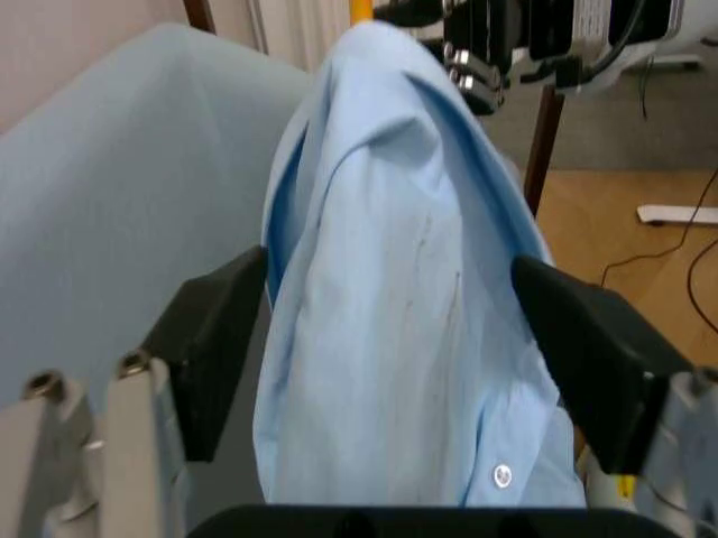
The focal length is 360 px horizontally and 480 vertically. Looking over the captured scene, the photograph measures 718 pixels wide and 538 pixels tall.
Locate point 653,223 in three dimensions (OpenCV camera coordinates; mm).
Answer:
(1058, -130, 1274)

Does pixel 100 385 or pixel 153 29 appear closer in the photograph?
pixel 100 385

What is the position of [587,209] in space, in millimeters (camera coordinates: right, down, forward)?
(863, -177, 1338)

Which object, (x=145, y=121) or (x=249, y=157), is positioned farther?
(x=249, y=157)

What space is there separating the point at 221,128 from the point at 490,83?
1.836 feet

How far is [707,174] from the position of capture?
1.391 m

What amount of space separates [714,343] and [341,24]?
1.263 m

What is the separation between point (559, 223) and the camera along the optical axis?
131.4cm

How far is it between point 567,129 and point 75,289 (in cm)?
178.6

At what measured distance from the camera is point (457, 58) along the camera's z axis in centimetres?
25.0

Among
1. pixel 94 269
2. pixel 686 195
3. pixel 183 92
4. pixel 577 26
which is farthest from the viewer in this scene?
pixel 686 195

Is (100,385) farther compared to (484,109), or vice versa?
(100,385)

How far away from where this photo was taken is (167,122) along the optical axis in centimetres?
59.3

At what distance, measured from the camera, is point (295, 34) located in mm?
1084

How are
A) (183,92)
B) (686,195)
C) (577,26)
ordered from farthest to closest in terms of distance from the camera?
(686,195), (183,92), (577,26)

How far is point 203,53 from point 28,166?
0.319m

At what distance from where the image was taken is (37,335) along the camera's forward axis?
39.4 centimetres

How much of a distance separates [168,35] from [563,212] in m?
1.314

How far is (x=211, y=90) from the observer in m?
0.652

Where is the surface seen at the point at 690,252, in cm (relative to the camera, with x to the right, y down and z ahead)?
(111.2, -5.0, 119.2)

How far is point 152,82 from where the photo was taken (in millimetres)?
578

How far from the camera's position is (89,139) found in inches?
18.79

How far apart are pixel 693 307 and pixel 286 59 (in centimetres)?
136.3
